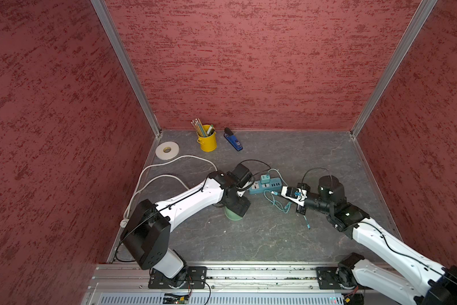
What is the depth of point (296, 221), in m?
0.89
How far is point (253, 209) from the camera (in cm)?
92.9
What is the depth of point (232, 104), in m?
1.11
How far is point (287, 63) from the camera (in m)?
0.93
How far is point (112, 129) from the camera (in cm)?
86.1
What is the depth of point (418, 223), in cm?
81.2
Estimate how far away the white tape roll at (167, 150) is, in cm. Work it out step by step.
Actual size ≈ 13.2 cm
Edges: (155, 150), (179, 150)
Size in pixels = 179 − 155 = 24 px
Focal length ≈ 210 px
Distance = focal length × actual size / size in pixels = 210 × 13.2 / 24 = 115.5 cm
